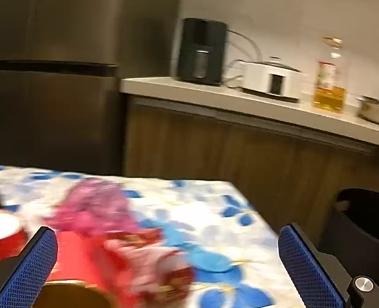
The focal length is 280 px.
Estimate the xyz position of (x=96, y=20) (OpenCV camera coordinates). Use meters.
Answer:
(-0.296, -0.438, 0.779)

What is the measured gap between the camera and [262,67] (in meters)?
1.058

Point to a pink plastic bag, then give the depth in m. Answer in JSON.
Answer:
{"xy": [95, 204], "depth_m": 0.289}

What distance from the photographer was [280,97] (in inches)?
42.33

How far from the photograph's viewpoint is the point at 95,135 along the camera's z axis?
2.955 feet

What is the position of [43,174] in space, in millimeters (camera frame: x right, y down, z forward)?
(-281, 40, 474)

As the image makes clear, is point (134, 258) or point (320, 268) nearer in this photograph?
point (320, 268)

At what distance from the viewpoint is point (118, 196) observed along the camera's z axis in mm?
312

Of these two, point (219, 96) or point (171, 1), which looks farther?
point (171, 1)

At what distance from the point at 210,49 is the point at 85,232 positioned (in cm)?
108.1

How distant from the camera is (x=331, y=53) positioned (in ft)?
3.490

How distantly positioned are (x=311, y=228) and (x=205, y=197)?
0.636 meters

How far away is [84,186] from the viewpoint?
29.8 cm

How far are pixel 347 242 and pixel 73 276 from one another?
1.126 ft

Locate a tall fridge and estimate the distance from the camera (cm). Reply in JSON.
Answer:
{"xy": [82, 24], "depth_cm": 79.2}

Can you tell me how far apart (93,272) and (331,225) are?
1.130 feet

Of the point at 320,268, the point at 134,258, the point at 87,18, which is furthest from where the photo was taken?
the point at 87,18

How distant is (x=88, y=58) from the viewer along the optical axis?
82.3cm

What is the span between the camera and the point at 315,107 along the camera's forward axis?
107.4 centimetres
